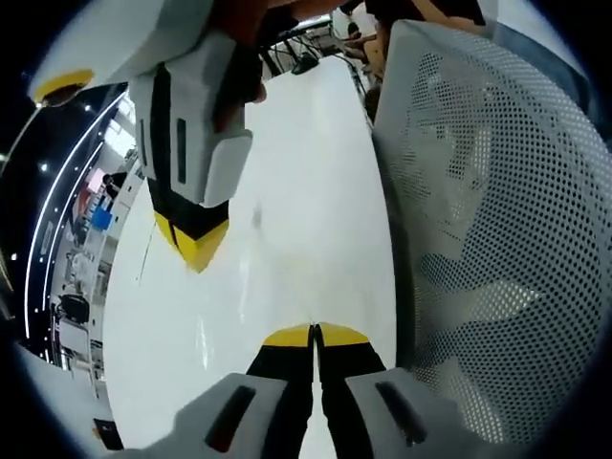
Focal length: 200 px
Please compute the straight-line distance between the spot at <214, 185> and the spot at <231, 200>.
A) 158.8 cm
B) 49.8 cm
C) 88.9 cm
D) 27.9 cm
D
What's the depth to the tabletop @ <306, 192>?
A) 41.9 cm
B) 108.1 cm
C) 26.1 cm
D) 67.3 cm
C
Estimate the extra distance from the camera to the spot at <275, 140> compared with the spot at <214, 185>.
A) 16.8 cm
B) 28.4 cm
C) 9.9 cm
B
Compare the depth of the spot at <245, 344> and the spot at <343, 322>. Which is farther?
A) the spot at <343, 322>
B) the spot at <245, 344>
B
Kindly provide the distance between the spot at <245, 344> and the tabletop @ <306, 192>.
A) 20.6 cm
B) 9.4 cm
A
